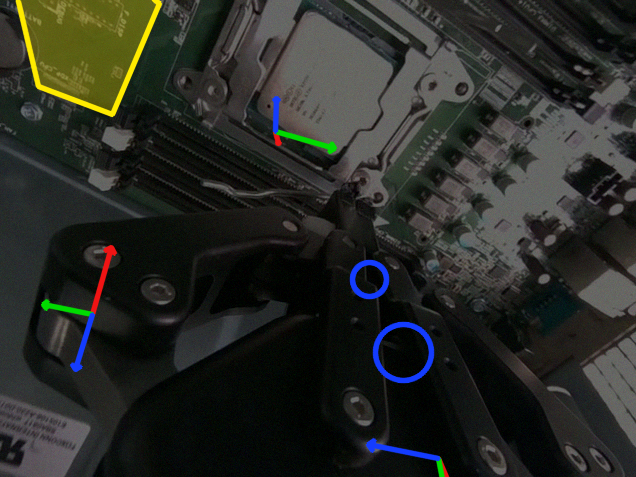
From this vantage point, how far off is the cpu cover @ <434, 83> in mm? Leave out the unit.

150

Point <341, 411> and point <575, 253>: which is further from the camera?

point <575, 253>

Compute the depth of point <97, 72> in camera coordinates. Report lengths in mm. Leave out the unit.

156

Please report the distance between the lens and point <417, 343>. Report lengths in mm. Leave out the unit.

86

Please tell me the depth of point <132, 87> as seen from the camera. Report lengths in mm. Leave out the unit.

159

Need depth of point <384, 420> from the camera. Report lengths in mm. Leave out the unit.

63

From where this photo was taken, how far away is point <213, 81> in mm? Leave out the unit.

150

